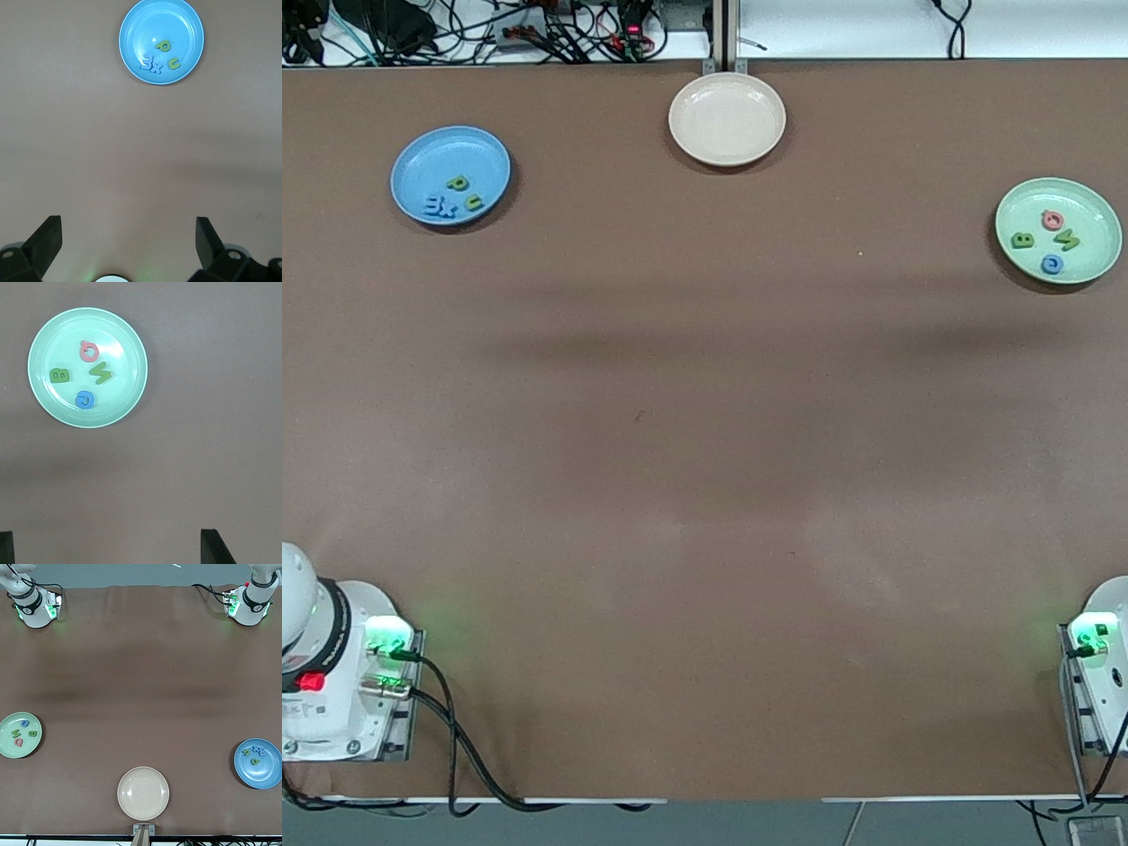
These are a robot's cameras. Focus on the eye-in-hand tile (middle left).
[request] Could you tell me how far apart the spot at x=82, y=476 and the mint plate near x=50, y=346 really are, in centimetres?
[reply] The 3D distance between the spot at x=82, y=476 and the mint plate near x=50, y=346 comes to 24 cm.
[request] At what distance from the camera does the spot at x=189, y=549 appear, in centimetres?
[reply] From the viewpoint of this photo, the spot at x=189, y=549 is 62 cm away.
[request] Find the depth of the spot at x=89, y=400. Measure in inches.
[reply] Seen from the camera, the spot at x=89, y=400 lies at a depth of 22 in.
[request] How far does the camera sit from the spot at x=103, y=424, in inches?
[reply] The depth of the spot at x=103, y=424 is 22 in.
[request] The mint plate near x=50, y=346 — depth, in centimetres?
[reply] From the lens, the mint plate near x=50, y=346 is about 53 cm away.
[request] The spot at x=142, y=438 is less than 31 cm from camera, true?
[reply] Nope.
